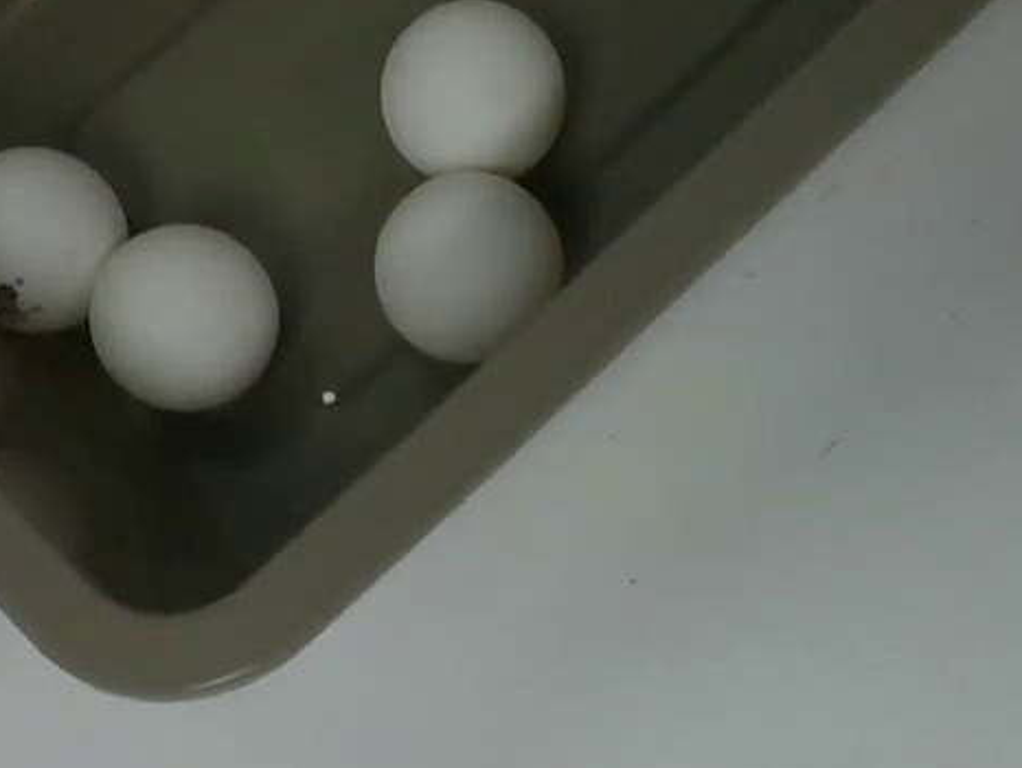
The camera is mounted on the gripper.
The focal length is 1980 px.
the plain ball seen at [183, 303] aperture needed	0.039m.
camera range to the plain ball seen at [183, 303]	0.409m.
camera range to the white table tennis ball seen at [474, 84]	0.414m.
